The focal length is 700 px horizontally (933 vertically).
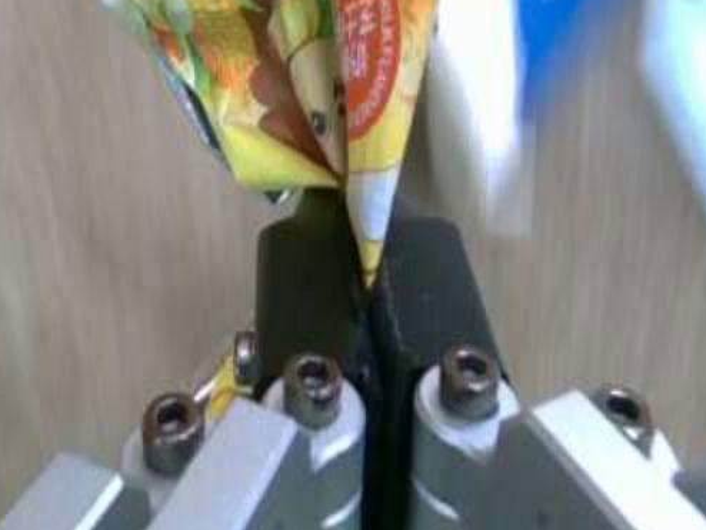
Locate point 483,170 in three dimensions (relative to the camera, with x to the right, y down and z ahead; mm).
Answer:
(41, -23, 225)

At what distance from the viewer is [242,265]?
229mm

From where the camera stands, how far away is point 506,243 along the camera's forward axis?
233 millimetres

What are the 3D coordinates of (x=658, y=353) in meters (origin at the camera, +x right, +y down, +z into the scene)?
(0.091, 0.019, 0.220)

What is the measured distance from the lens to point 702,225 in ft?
0.75

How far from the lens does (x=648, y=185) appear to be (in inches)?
9.11

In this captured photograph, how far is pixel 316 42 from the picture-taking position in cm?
12.4

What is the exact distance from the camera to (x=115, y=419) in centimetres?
22.4

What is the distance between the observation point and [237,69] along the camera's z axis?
126 millimetres

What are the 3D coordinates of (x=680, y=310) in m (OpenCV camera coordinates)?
(0.099, 0.010, 0.223)

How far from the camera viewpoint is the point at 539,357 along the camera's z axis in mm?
223

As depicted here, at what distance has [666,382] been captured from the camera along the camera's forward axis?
0.22 m
